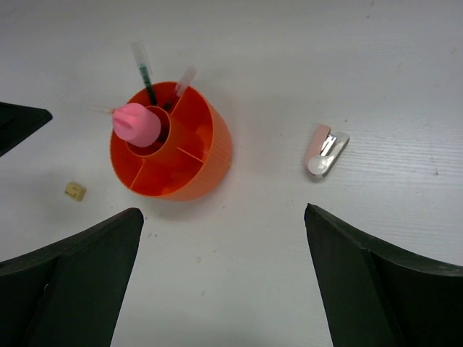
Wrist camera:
- does the small yellow eraser @ x=74, y=189 fall within 94 centimeters of gripper tips
Format: JSON
- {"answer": true}
- Where is the round orange organiser @ x=181, y=169 left-right relative to the gripper fingers, and how far? [cm] Format: JSON Positive means right.
- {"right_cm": -6}
- How far ahead along the tool axis is the round orange organiser @ x=181, y=169 from the TCP? [cm] Format: JSON
- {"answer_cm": 17}
